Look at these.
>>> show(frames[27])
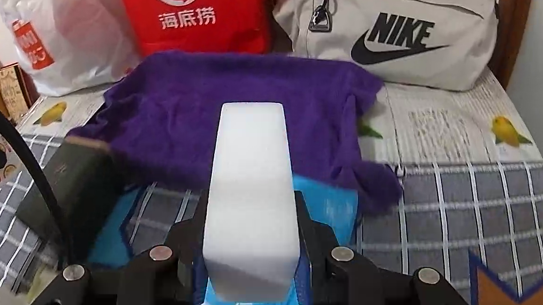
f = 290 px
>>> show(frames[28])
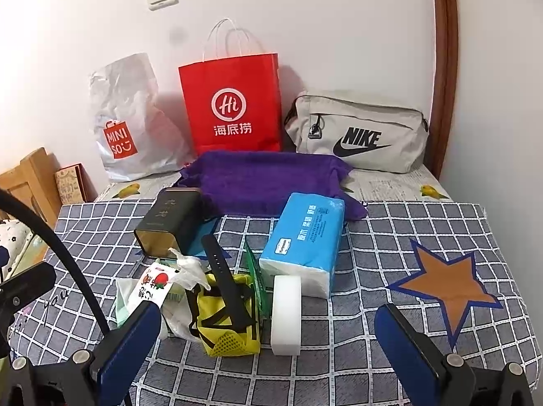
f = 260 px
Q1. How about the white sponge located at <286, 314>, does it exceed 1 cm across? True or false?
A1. True

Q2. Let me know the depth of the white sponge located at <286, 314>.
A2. From the viewpoint of this photo, the white sponge located at <286, 314> is 24.9 cm away.

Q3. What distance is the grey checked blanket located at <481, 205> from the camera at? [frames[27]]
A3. The grey checked blanket located at <481, 205> lies at roughly 21.2 cm from the camera.

